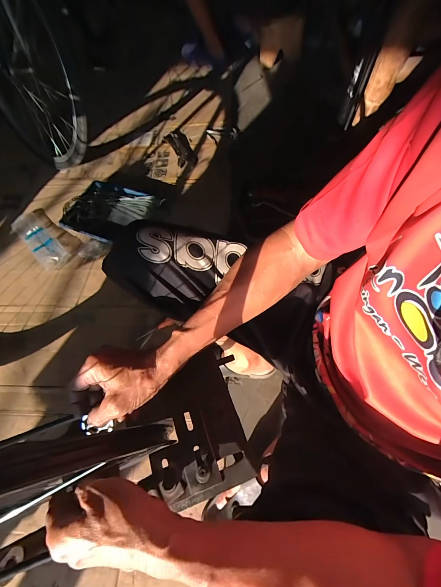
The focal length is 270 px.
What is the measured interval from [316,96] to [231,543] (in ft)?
5.379

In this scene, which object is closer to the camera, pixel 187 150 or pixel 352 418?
pixel 352 418

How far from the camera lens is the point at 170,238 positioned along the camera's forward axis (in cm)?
37.2

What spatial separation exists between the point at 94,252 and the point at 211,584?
926mm

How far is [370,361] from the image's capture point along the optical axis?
320 millimetres

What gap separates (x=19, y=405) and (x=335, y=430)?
0.788m

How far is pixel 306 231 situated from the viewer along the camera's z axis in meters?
0.321

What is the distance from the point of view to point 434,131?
0.612 feet

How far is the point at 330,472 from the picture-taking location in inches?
13.05

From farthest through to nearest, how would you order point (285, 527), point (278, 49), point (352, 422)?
point (278, 49) > point (352, 422) > point (285, 527)

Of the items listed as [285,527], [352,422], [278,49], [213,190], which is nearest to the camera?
[285,527]

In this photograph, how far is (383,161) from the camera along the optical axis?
0.754 feet

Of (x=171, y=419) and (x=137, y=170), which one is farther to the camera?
(x=137, y=170)

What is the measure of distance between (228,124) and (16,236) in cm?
96.3

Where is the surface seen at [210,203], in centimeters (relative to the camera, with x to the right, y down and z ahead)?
(-4.2, -37.6, 112.8)

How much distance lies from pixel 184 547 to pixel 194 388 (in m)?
0.167

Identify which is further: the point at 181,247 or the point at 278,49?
the point at 278,49

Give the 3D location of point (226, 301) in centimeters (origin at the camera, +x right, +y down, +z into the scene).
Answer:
(0.7, 1.1, 34.0)

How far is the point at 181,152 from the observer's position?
44.11 inches

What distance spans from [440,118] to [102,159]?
1.269 meters

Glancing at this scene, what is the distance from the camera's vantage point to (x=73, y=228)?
95.0 centimetres

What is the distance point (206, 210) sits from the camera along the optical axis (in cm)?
113.5

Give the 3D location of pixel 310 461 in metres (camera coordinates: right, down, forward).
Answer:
(0.114, 0.214, 0.341)
